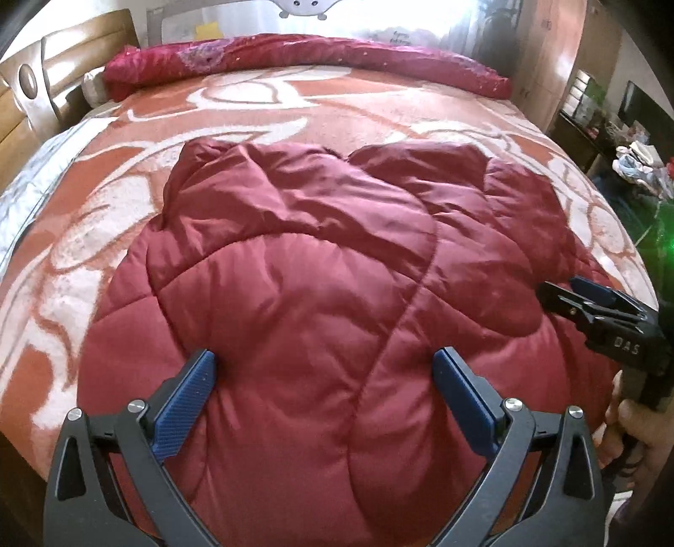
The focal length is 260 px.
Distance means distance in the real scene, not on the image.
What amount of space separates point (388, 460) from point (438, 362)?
45mm

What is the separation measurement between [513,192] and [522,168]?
0.069 m

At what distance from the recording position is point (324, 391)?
9.1 centimetres

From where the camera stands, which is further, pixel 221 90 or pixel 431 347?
pixel 221 90

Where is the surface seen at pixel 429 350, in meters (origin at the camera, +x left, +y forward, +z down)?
(-0.046, 0.103, 0.033)

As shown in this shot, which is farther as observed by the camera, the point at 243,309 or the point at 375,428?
the point at 243,309

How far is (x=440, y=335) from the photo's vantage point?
0.351 ft

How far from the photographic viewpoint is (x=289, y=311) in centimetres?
10.8

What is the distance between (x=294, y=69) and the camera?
26.24 inches

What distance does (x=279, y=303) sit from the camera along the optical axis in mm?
110

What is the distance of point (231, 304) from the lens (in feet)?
0.364

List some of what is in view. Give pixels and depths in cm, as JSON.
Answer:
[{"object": "dark red quilted padded garment", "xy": [319, 294], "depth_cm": 11.3}, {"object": "rolled crimson quilt", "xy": [303, 55], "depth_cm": 67.0}]

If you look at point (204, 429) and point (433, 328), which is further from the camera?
point (433, 328)

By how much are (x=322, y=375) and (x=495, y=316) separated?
0.301 ft

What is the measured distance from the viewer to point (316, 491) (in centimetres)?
7.0

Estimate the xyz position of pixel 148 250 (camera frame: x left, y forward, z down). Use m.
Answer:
(0.113, 0.138, -0.016)

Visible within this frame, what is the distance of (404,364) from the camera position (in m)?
0.099

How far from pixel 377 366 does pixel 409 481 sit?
51 millimetres
